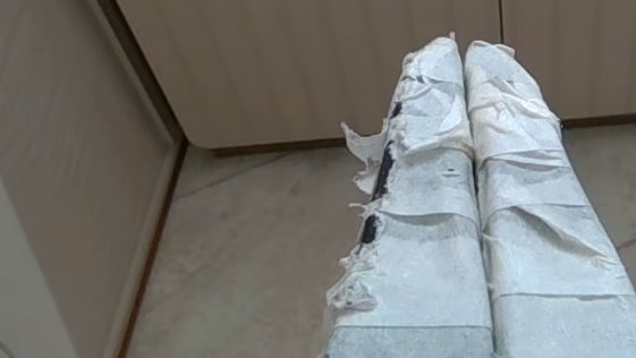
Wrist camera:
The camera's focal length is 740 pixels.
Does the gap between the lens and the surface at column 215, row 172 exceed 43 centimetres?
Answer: Yes
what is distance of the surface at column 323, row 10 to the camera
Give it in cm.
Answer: It's roughly 80.8 centimetres from the lens.
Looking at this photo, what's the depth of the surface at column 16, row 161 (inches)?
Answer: I'd estimate 28.3 inches.
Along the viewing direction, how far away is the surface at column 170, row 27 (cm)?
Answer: Around 85.4 centimetres.
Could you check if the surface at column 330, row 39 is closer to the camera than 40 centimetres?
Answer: No
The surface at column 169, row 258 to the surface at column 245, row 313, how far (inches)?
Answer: The distance is about 5.5 inches.
